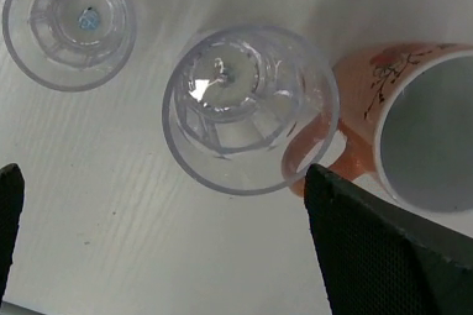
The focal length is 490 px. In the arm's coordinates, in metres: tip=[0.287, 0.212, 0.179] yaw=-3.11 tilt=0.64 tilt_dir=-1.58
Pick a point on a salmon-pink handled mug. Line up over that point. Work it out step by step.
Salmon-pink handled mug: at (443, 120)
Where the gripper would land: (156, 82)
Gap right in the picture ≈ 0.166 m
Gap up in the picture ≈ -0.017 m
Picture right, in the arm's axes = (cos(yaw), sin(yaw)) = (cos(-3.11), sin(-3.11)) = (-1.000, -0.032)
Picture up, in the arm's axes = (-sin(yaw), cos(yaw)) = (0.032, -1.000)
Move = gap right × picture right + gap up × picture up = 0.166 × (-1.000, -0.032) + (-0.017) × (0.032, -1.000) = (-0.167, 0.012) m
Goal = tip + move = (0.287, 0.212) + (-0.167, 0.012) = (0.120, 0.224) m
Length of the move = √((-0.167)² + 0.012²) = 0.167 m
Already lined up (within 0.02 m)? 0.167 ≥ 0.02, so no
